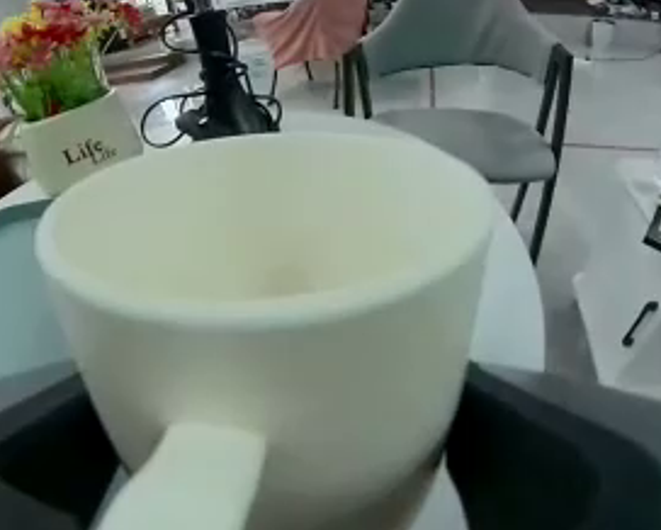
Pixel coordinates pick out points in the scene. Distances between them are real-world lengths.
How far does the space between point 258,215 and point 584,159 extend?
196.5 cm

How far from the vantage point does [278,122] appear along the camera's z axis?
35.2 cm

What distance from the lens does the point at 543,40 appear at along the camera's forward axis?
695mm

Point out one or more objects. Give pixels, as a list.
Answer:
- cup (266, 292)

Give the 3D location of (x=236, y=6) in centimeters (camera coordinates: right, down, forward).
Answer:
(-80.0, -230.5, 270.2)

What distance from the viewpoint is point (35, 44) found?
212 mm

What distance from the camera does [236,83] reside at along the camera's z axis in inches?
12.65

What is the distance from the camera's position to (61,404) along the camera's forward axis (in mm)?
55

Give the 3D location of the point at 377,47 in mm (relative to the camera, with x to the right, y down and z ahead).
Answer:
(135, -545, 835)

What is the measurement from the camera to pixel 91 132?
0.960 feet

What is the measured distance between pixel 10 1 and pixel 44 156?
5.07m

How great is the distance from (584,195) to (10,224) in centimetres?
173.0

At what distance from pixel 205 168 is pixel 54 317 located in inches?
6.93

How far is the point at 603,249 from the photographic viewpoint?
0.82m

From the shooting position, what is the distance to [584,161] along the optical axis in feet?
5.06

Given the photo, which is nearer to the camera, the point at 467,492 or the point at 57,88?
the point at 467,492

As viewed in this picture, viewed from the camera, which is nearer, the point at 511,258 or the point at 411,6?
the point at 511,258

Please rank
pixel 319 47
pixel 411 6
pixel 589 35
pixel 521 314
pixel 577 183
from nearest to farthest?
pixel 521 314
pixel 411 6
pixel 577 183
pixel 319 47
pixel 589 35
